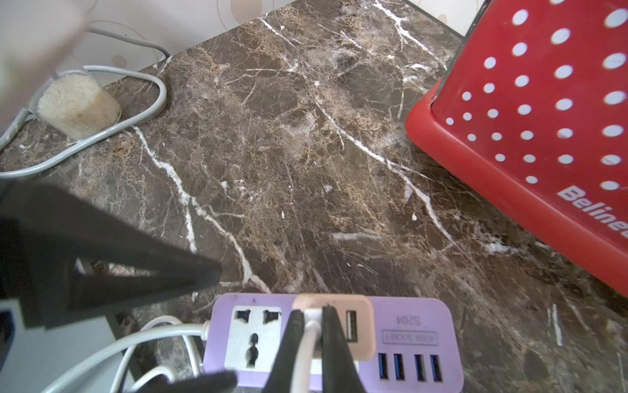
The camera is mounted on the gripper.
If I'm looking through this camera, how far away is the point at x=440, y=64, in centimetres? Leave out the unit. 28.1
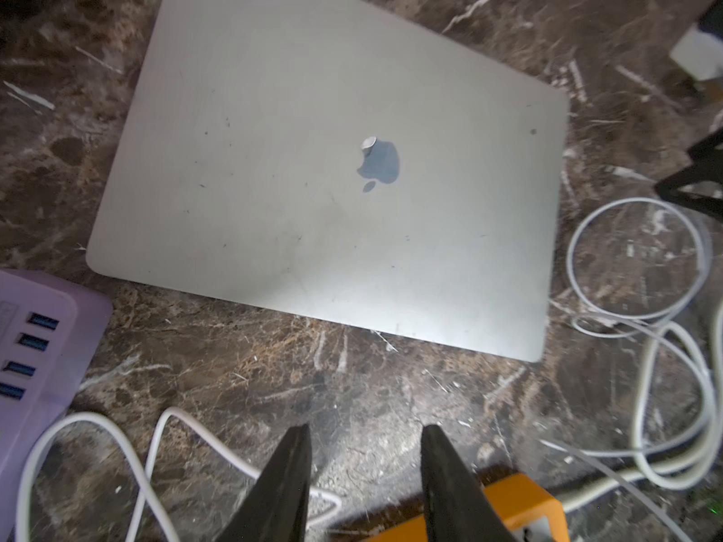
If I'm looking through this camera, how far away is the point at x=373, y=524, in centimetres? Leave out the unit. 20.3
